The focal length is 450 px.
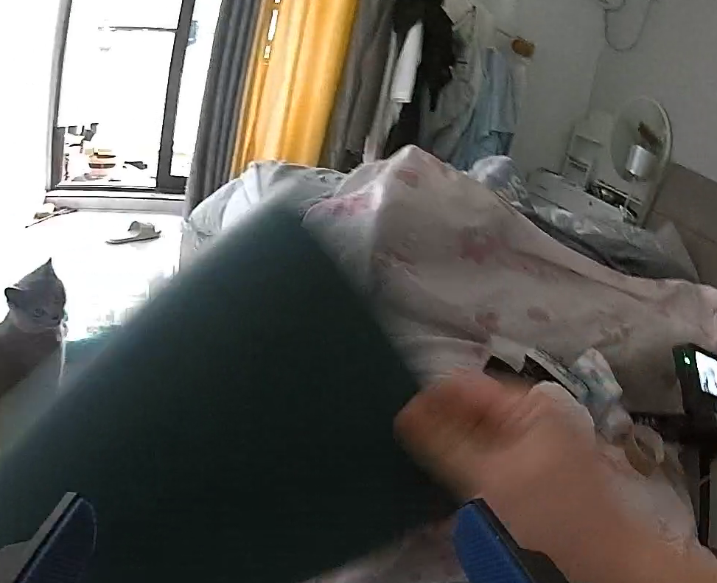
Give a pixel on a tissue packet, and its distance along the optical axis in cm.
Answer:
(596, 386), 39.1 cm

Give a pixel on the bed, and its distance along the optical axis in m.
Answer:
[533, 298], 0.516 m

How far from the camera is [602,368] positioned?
0.41 metres

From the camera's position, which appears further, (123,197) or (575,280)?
(123,197)

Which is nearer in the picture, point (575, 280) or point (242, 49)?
point (575, 280)

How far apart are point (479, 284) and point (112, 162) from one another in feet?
9.12

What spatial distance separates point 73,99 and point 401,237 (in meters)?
2.28

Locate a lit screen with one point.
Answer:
(707,386)

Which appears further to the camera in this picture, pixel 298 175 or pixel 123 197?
pixel 123 197

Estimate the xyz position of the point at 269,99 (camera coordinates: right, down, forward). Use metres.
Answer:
(-0.360, -0.877, 1.899)

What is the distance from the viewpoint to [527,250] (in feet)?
1.84

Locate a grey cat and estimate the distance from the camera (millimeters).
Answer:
(18, 349), 585 millimeters

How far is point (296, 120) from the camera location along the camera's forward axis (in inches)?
79.35

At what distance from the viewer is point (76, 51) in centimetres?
178.3

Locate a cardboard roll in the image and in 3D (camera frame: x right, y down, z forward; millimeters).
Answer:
(644, 449), at (315, 146, 395)

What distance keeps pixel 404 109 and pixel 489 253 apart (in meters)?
1.54

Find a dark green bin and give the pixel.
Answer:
(202, 445)

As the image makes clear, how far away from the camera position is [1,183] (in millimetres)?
1293

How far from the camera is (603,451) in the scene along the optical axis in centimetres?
38.2

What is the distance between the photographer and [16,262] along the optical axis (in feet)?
4.23

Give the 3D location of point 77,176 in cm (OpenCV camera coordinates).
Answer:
(-155.6, -73.5, 219.3)

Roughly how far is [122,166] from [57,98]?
0.88 meters

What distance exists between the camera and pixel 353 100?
1.97 meters
